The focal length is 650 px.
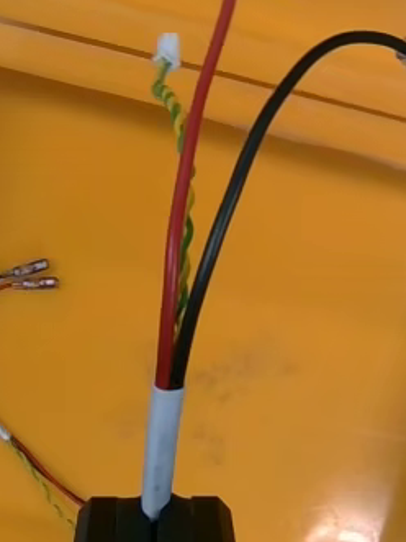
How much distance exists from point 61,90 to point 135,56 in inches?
2.99

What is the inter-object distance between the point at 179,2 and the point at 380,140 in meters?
0.111

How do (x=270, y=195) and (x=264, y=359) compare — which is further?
(x=264, y=359)

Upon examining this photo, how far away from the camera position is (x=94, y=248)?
0.311m

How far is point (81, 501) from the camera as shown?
34.9 centimetres

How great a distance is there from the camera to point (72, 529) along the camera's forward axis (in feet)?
1.170

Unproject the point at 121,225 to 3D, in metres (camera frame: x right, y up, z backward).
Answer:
(-0.039, 0.022, -0.308)

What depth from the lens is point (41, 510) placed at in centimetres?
35.3

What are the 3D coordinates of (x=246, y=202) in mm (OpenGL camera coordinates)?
(20, 33, -307)

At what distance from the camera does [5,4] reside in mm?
217

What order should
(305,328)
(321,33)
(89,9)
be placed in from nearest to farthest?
(89,9) < (321,33) < (305,328)

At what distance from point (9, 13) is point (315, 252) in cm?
17.7

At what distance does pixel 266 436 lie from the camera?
34.5cm

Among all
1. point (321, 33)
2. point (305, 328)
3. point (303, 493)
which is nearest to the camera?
point (321, 33)

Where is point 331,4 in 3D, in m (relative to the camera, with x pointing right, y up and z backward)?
(0.057, 0.119, -0.281)

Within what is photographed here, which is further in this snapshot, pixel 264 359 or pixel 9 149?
pixel 264 359

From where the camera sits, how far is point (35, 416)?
33.6 centimetres

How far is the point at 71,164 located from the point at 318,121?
0.122 metres

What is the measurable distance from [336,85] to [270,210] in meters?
0.088

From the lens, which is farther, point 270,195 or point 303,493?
point 303,493

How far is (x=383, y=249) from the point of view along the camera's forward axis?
1.041ft

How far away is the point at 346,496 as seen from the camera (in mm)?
357

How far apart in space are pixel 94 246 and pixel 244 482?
0.486 ft
